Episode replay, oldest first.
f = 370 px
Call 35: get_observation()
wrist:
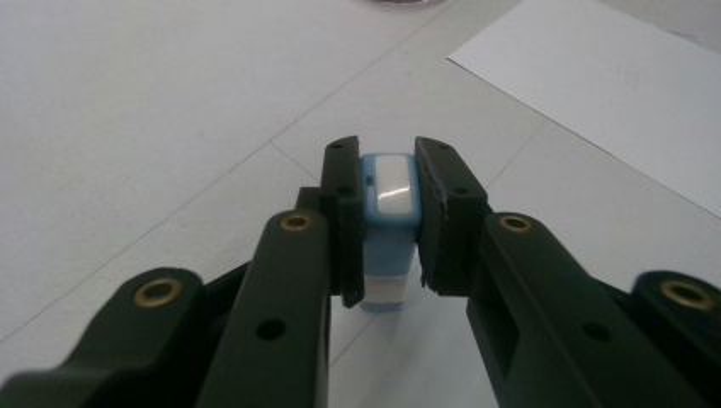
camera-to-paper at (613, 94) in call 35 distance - 18.6 cm
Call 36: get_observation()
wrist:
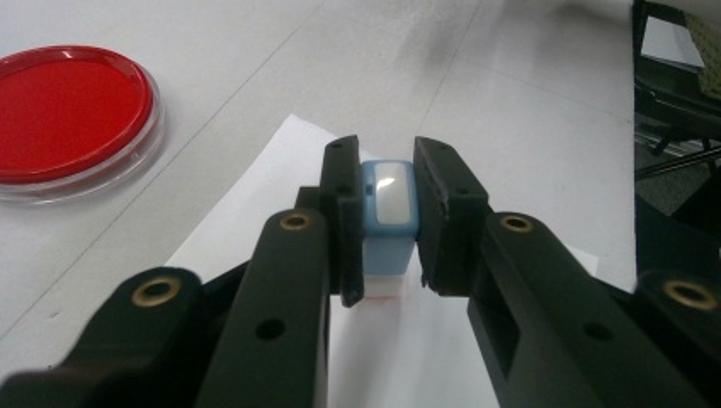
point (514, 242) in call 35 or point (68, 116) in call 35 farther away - Point (68, 116) in call 35
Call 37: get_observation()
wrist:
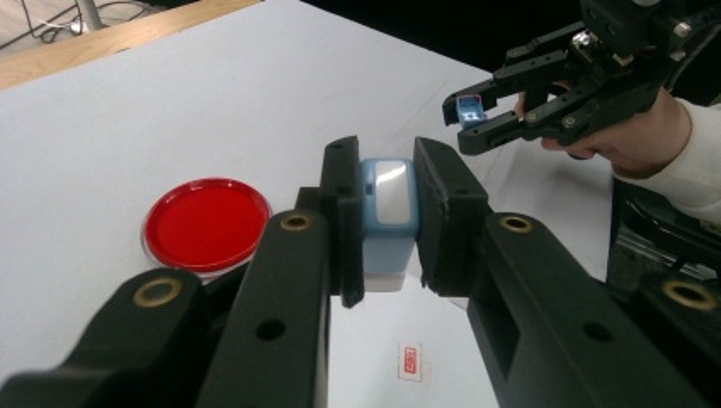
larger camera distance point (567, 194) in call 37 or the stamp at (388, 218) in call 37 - Point (567, 194) in call 37
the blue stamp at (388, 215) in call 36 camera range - 10.0 cm
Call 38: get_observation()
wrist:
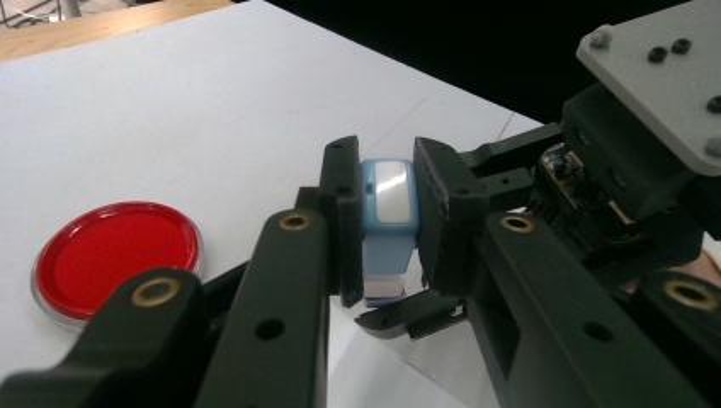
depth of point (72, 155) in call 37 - 27.3 cm
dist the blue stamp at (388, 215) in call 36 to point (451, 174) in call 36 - 2.0 cm
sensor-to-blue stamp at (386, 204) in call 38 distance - 10.2 cm
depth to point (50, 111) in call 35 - 18.7 cm
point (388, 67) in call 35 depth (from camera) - 20.0 cm
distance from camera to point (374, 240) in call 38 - 10.3 cm
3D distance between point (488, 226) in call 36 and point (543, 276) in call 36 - 1.7 cm
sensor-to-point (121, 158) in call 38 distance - 26.3 cm
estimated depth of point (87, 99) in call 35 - 19.1 cm
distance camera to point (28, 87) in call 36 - 15.6 cm
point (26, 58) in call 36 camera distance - 16.1 cm
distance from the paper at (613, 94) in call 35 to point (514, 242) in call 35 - 16.3 cm
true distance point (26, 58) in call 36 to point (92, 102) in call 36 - 3.9 cm
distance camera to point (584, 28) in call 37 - 25.3 cm
